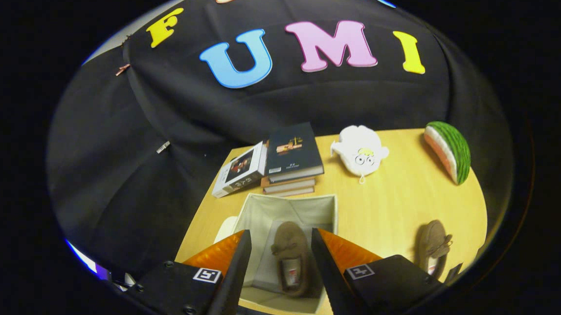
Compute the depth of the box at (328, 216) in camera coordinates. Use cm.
32.2 cm
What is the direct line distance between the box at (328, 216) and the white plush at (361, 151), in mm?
255 mm
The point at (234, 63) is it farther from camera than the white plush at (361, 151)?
Yes
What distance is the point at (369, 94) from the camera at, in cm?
62.4 cm
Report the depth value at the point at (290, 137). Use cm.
58.8 cm
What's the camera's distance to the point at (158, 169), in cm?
75.7 cm
